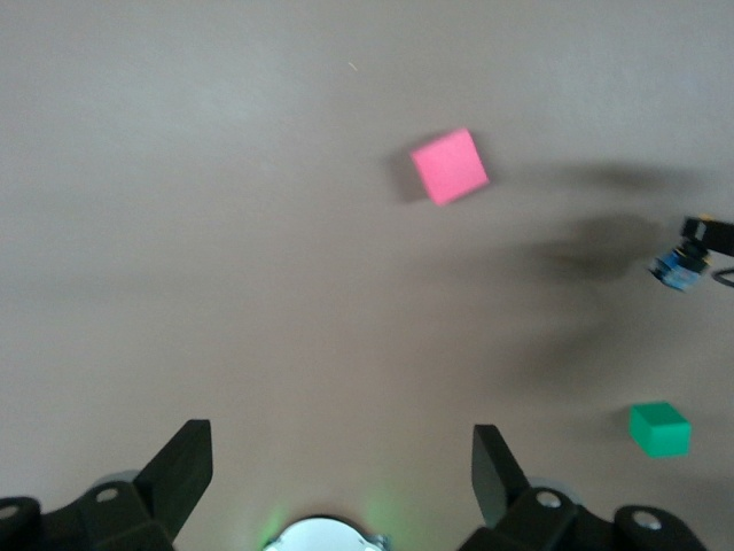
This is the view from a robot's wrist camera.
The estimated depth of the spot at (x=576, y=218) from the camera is 53 cm.
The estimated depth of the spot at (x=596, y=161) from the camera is 51 cm.
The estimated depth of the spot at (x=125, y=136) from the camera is 51 cm.
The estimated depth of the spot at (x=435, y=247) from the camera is 55 cm.
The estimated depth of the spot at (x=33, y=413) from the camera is 63 cm.
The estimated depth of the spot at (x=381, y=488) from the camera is 67 cm.
